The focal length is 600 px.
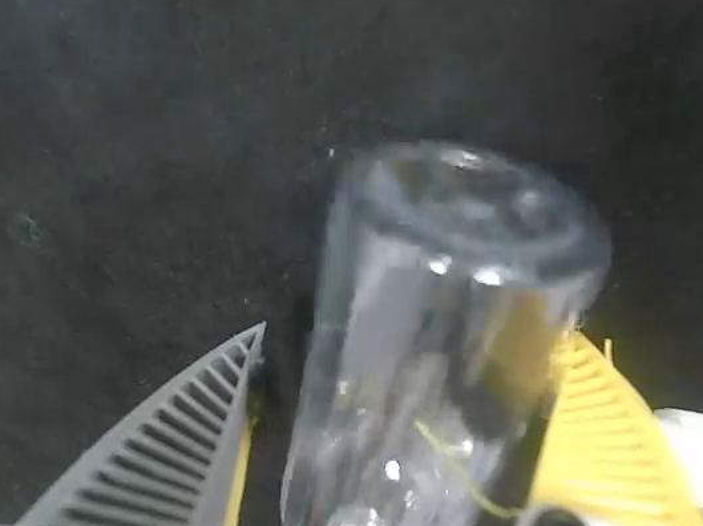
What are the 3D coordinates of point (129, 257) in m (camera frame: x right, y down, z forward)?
(-0.049, -0.001, 0.132)

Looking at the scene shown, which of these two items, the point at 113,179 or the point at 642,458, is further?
the point at 113,179

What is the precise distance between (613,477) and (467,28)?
8.3cm

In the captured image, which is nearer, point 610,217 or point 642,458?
point 642,458

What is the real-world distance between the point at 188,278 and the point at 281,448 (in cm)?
4.7

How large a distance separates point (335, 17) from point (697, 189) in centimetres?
8.5

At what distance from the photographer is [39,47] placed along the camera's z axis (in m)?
0.114

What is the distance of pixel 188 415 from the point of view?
4.03 inches

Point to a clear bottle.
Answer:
(443, 346)

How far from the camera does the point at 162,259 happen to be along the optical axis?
13.2 centimetres

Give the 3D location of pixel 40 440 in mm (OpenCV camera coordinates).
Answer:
(-78, 44, 150)

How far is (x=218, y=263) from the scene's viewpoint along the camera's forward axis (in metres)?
0.133

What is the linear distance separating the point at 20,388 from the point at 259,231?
71 millimetres

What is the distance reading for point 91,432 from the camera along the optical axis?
150 mm

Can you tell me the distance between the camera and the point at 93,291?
0.443ft

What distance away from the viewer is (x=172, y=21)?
11.3cm

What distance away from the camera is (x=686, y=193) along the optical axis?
131 mm
